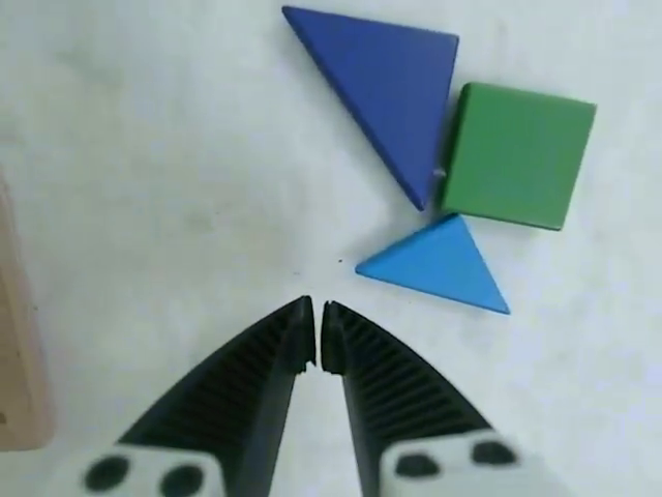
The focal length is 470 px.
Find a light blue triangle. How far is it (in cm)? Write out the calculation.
Location: (441, 266)
Opposite edges: (431, 294), (452, 215)
Apparent span = √((452 - 431)² + (294 - 215)²) = 82 px
Physical span ≈ 2.4 cm
Depth = focal length · physical span / apparent span = 470 · 2.4 / 82 = 13.8 cm
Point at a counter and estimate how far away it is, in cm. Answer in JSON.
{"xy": [155, 155], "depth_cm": 14.0}
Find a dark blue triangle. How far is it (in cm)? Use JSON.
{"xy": [388, 77], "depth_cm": 12.8}
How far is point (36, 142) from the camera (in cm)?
13.9
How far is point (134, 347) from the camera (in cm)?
15.2
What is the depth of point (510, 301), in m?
0.147
